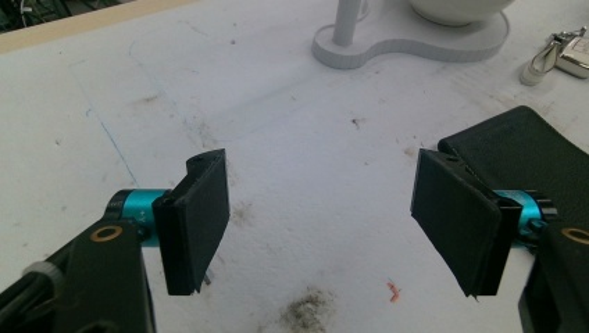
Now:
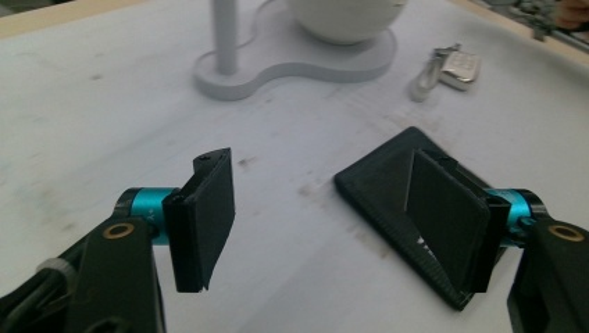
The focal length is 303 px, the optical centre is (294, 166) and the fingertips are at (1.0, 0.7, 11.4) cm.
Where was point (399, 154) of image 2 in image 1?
[506, 128]
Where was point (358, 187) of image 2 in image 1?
[464, 153]
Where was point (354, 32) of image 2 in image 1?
[465, 13]
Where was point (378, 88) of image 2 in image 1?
[485, 69]
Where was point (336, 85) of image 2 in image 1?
[442, 63]
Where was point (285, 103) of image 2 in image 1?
[393, 75]
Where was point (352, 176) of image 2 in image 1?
[458, 142]
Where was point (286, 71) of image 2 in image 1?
[395, 47]
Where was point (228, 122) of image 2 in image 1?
[341, 87]
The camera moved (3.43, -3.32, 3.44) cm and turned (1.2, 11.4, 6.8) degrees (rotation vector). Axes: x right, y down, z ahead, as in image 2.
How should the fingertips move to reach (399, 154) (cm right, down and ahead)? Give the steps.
Match in image 1: (506, 128)
Lens distortion: small
Without the rotation = (506, 128) rotated by (-1.2, -11.4, -6.8) degrees = (421, 119)
Parallax in y = 119 − 154 = -35 px
Pixels from centre = 119 − 166 = -47 px
Depth = (focal length × move down − pixels from centre × move ahead) ÷ parallax = (303 × (-3.32) − (-47) × 3.44) ÷ (-35) = (-1005.96 − (-161.68)) ÷ (-35) = -844.28 ÷ (-35) = 24.1 cm
Right of the camera = (x − centre x) × depth ÷ focal length = (399 − 294) × 24.1 ÷ 303 = 8.4 cm
Down from the camera = (y − centre y) × depth ÷ focal length = (154 − 166) × 24.1 ÷ 303 = -1.0 cm
From the fingertips = (right, down, depth) − fingertips = (8.4, -1.0, 24.1) − (1.0, 0.7, 11.4) = (7.4, -1.7, 12.7) cm
Would the fingertips close on that exact spot? no
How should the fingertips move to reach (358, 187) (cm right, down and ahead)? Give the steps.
Match in image 1: (464, 153)
Lens distortion: small
Without the rotation = (464, 153) rotated by (-1.2, -11.4, -6.8) degrees = (390, 145)
Parallax in y = 145 − 187 = -42 px
Pixels from centre = 145 − 166 = -21 px
Depth = (focal length × move down − pixels from centre × move ahead) ÷ parallax = (303 × (-3.32) − (-21) × 3.44) ÷ (-42) = (-1005.96 − (-72.24)) ÷ (-42) = -933.72 ÷ (-42) = 22.2 cm
Right of the camera = (x − centre x) × depth ÷ focal length = (358 − 294) × 22.2 ÷ 303 = 4.7 cm
Down from the camera = (y − centre y) × depth ÷ focal length = (187 − 166) × 22.2 ÷ 303 = 1.5 cm
From the fingertips = (right, down, depth) − fingertips = (4.7, 1.5, 22.2) − (1.0, 0.7, 11.4) = (3.7, 0.8, 10.8) cm
Would the fingertips close on that exact spot? no
